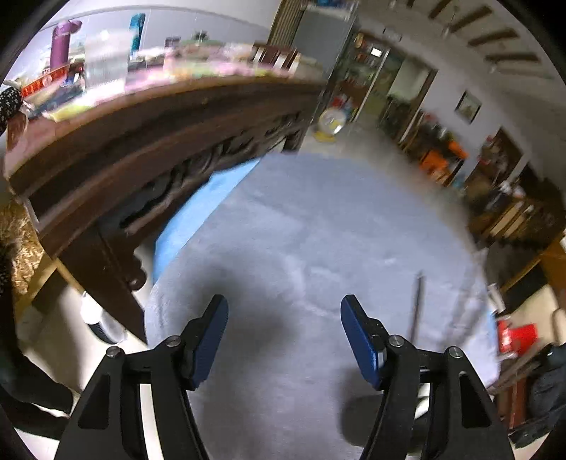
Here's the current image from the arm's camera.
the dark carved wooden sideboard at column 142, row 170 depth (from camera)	225 millimeters
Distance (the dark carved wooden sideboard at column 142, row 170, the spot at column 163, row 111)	79 millimeters
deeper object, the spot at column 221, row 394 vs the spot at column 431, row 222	the spot at column 431, row 222
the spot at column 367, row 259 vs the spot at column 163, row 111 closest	the spot at column 163, row 111
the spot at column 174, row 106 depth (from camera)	210 millimeters
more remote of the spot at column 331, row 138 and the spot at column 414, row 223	the spot at column 331, row 138
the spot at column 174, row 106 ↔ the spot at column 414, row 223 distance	629 millimeters
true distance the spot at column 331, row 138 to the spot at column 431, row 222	2323 millimeters
